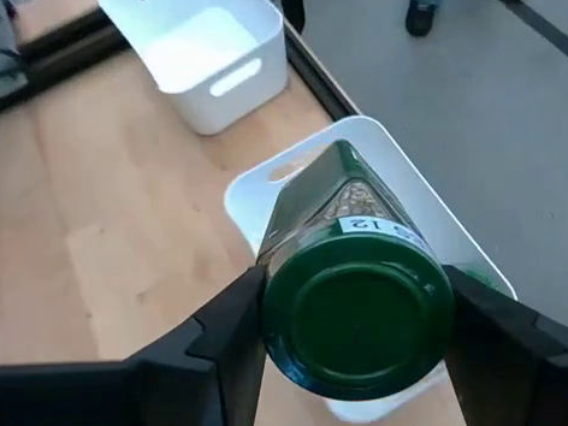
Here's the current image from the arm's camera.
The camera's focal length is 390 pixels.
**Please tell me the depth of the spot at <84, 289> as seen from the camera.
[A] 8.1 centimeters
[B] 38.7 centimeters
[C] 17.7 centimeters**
[B] 38.7 centimeters

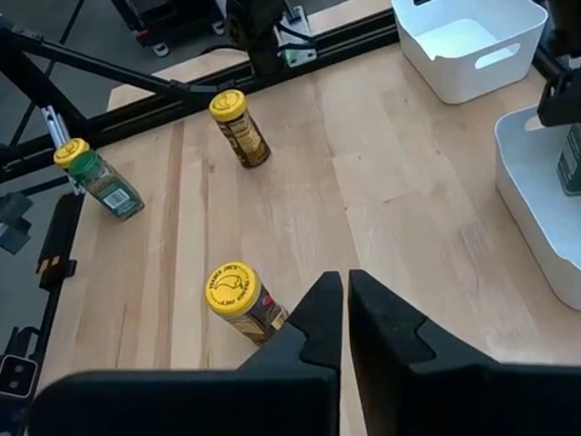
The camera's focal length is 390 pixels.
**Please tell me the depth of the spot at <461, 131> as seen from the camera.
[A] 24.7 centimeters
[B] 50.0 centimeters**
[B] 50.0 centimeters

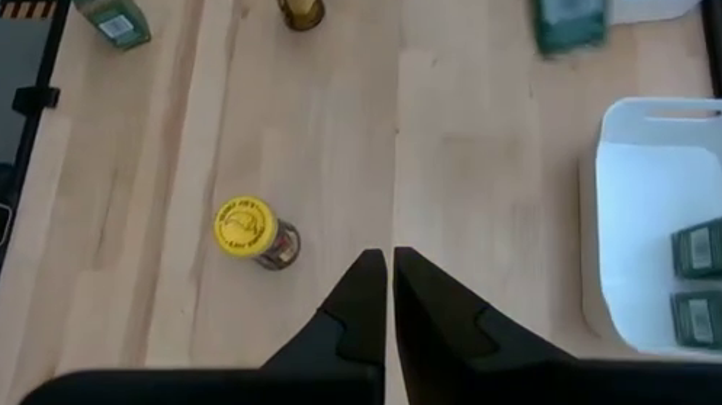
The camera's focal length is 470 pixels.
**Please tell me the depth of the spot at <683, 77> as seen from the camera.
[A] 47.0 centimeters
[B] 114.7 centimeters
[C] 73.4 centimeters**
[A] 47.0 centimeters

